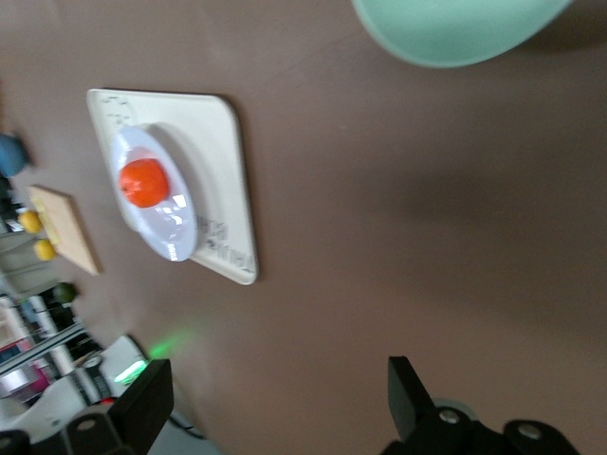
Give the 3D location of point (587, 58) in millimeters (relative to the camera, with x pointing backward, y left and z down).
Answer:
(-214, -166, -101)

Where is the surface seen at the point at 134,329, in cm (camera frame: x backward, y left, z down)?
(-107.5, 50.6, 29.6)

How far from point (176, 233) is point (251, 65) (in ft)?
1.139

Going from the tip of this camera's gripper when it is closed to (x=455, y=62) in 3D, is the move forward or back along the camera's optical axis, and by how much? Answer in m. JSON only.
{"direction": "forward", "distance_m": 0.050}

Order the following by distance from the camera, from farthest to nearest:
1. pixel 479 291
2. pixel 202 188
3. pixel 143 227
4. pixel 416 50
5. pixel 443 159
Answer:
pixel 143 227
pixel 202 188
pixel 479 291
pixel 443 159
pixel 416 50

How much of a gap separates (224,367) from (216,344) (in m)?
0.059

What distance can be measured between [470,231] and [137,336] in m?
1.059

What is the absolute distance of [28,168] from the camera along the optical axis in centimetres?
112.4

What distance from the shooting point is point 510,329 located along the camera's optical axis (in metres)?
0.312

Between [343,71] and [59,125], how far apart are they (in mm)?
775

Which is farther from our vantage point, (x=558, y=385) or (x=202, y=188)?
(x=202, y=188)

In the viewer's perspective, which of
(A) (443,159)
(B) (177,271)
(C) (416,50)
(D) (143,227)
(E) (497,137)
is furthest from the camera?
(B) (177,271)

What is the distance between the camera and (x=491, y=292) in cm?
31.0

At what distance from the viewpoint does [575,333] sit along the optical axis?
278mm

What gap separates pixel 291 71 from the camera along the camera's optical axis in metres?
0.353

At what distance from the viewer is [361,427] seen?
516 millimetres

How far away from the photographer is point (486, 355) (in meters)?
0.339

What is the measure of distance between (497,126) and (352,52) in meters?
0.132

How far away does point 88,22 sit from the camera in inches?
22.15

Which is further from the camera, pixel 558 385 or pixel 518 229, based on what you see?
pixel 558 385

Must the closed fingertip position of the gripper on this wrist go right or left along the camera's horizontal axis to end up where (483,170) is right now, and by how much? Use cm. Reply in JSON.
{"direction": "right", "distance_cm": 14.5}

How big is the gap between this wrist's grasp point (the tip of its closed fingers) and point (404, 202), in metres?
0.212

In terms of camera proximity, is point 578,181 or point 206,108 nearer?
point 578,181

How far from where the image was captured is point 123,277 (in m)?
0.947

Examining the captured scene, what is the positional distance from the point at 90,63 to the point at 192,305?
46.7cm

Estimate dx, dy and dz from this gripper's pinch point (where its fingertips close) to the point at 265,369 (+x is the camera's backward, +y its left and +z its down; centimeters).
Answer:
(-47.3, 6.0, 18.4)

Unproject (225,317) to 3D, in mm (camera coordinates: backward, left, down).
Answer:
(-656, 144, 158)
